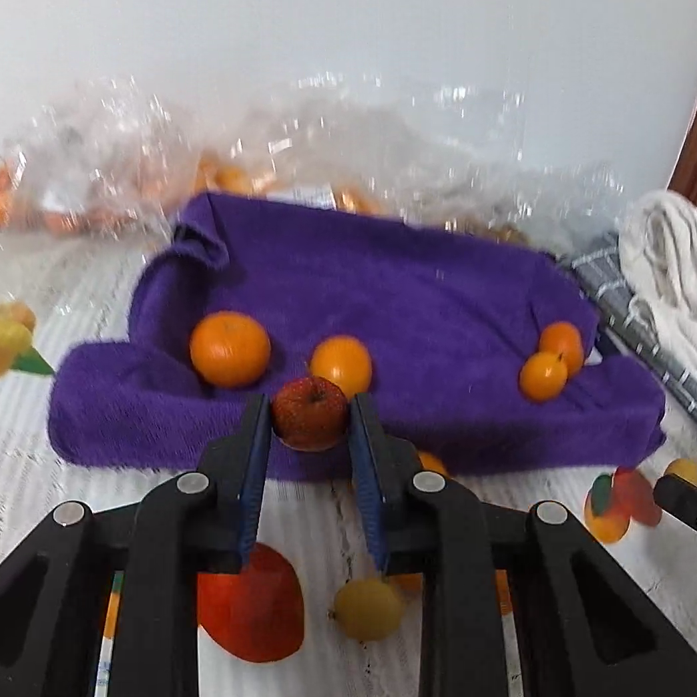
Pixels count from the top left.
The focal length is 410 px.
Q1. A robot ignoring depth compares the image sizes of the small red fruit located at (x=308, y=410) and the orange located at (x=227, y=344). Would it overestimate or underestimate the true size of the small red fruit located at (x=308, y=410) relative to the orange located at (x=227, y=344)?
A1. overestimate

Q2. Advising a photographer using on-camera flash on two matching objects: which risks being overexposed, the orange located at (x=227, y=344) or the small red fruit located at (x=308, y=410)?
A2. the small red fruit

